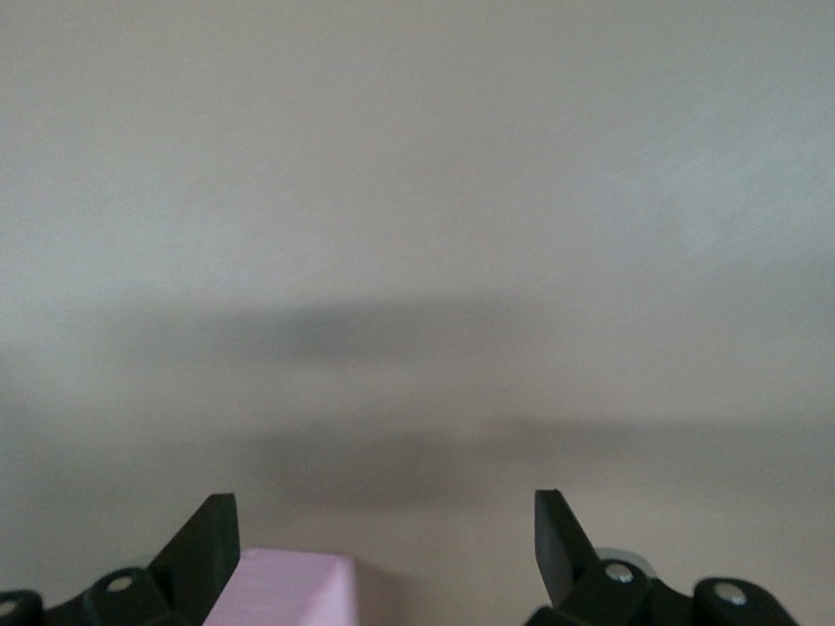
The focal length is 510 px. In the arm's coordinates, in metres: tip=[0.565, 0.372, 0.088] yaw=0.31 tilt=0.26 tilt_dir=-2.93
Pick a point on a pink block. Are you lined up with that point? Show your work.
Pink block: at (277, 587)
Spot straight below the gripper: (443, 418)
Gap right in the picture ≈ -0.081 m
Gap up in the picture ≈ -0.086 m
Picture right, in the arm's axes = (cos(yaw), sin(yaw)) = (cos(0.31), sin(0.31)) = (0.952, 0.305)
Picture up, in the arm's axes = (-sin(yaw), cos(yaw)) = (-0.305, 0.952)
Move = gap right · picture right + gap up · picture up = -0.081 · (0.952, 0.305) + (-0.086) · (-0.305, 0.952) = (-0.051, -0.107) m
New position = tip + move = (0.565, 0.372) + (-0.051, -0.107) = (0.514, 0.265) m
Distance to move = √((-0.051)² + (-0.107)²) = 0.119 m
Lined up (within 0.02 m)? 0.119 ≥ 0.02, so no
